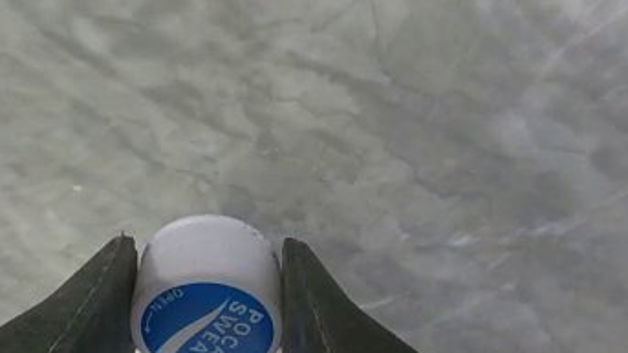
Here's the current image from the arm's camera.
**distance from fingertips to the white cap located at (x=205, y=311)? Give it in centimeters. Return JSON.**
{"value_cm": 2.2}

